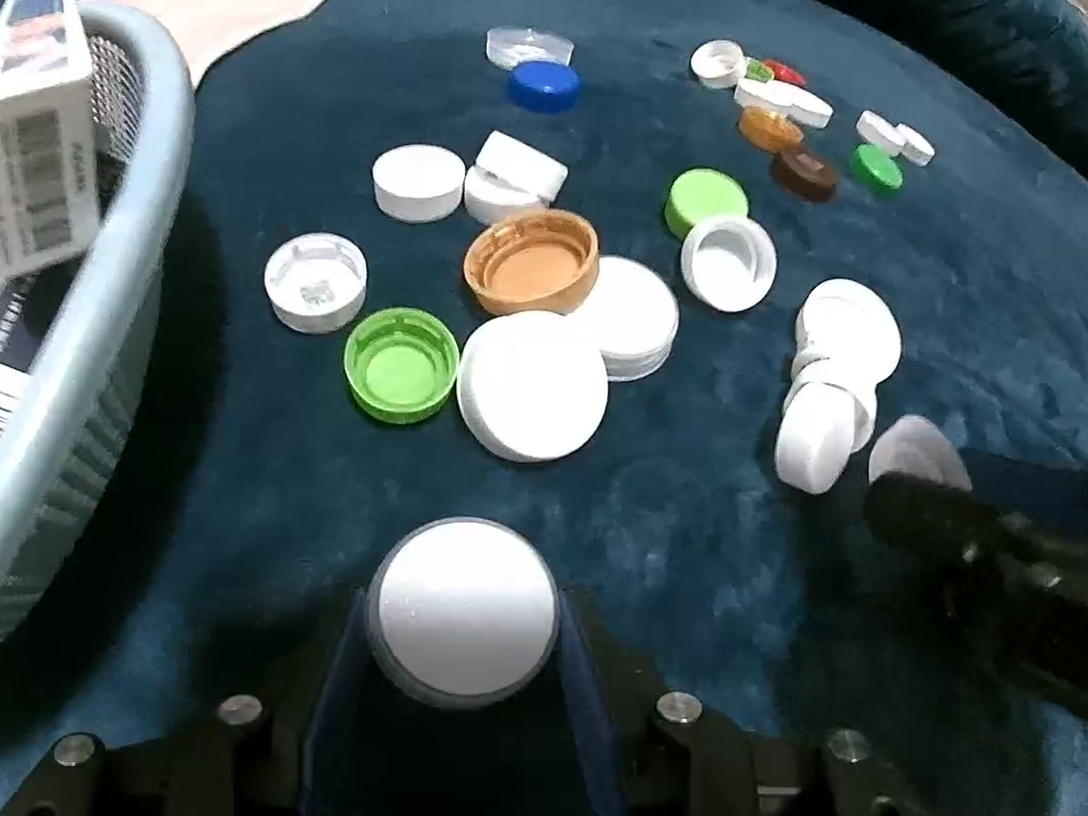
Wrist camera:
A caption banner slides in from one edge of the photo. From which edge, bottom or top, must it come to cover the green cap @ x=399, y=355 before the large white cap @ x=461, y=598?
top
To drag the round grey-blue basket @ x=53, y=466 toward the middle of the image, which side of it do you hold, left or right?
right
